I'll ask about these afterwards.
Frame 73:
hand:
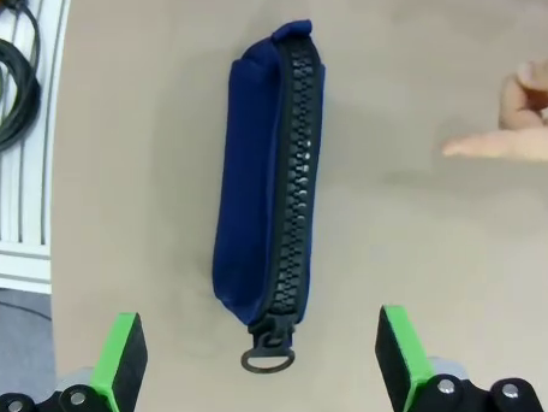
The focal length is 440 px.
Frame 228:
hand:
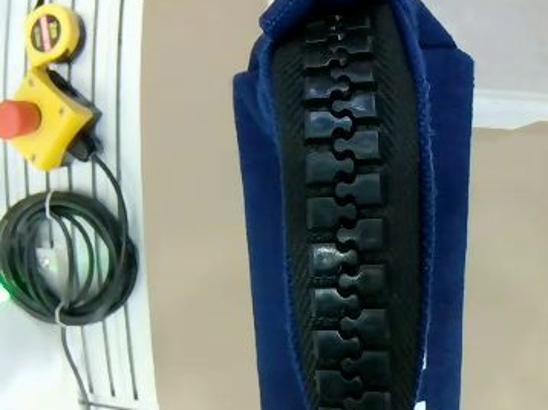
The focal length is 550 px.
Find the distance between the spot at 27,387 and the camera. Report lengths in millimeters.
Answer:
About 562 mm
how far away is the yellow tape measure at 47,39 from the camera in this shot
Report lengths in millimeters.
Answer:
About 517 mm
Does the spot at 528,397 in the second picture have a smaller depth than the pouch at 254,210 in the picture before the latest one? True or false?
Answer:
False
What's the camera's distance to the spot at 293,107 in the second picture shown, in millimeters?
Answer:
About 101 mm
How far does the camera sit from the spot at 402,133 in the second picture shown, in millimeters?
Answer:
About 97 mm
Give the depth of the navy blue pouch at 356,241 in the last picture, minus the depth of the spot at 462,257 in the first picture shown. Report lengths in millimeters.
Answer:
-300 mm
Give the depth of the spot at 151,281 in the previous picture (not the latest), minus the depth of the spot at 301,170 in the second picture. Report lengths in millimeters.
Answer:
255 mm
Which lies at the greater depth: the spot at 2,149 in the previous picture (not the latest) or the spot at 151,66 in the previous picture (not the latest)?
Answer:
The spot at 2,149 in the previous picture (not the latest)
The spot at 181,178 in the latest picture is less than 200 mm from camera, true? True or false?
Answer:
False
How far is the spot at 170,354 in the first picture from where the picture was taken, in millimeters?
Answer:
About 364 mm
